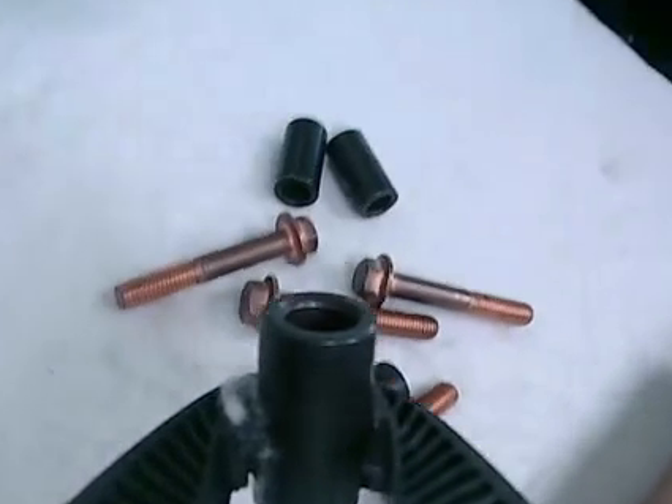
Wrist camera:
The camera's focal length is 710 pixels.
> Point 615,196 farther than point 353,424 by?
23.5 cm
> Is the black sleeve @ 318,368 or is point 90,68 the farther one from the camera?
point 90,68
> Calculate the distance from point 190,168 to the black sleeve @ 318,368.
19.1 cm
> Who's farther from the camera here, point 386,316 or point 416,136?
point 416,136
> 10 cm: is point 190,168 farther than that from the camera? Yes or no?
yes
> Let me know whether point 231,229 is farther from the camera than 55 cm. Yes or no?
no
